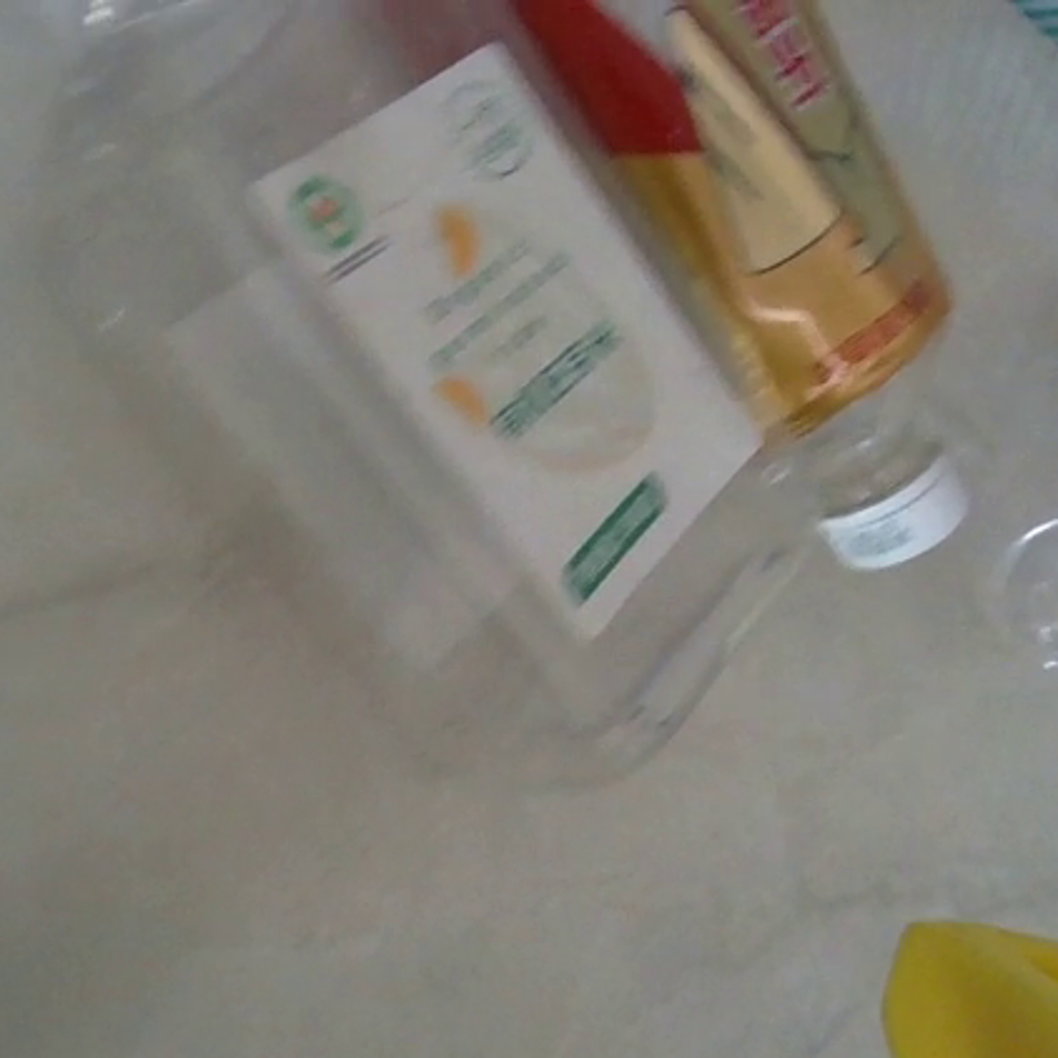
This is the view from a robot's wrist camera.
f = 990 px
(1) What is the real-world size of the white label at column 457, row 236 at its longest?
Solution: about 3.4 in
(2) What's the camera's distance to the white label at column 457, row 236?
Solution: about 6.2 in
